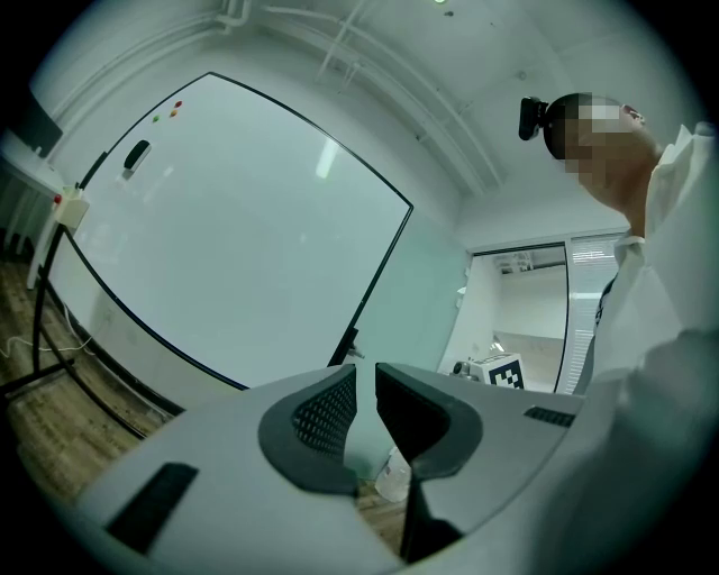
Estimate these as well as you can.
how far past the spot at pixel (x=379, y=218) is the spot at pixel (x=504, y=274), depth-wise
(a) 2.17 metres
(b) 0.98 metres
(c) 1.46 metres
a
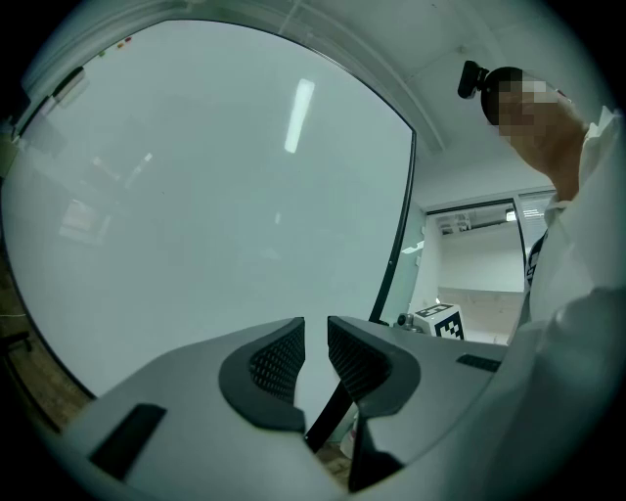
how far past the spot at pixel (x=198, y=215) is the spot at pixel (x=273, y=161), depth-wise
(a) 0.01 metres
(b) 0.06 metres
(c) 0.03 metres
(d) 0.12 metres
b
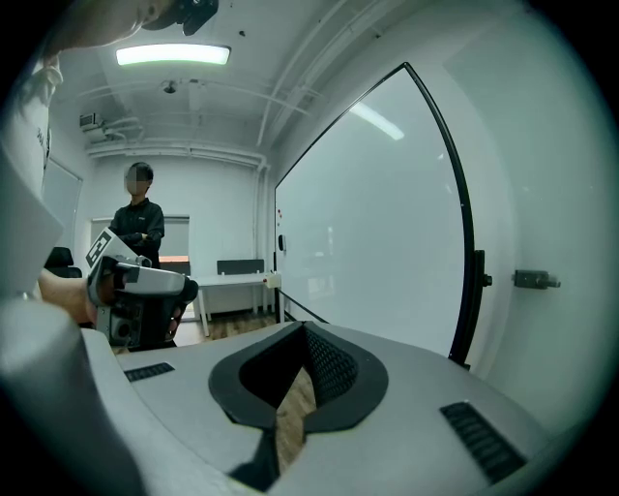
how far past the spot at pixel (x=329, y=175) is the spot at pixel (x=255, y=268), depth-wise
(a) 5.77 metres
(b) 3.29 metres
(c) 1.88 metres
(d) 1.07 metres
c
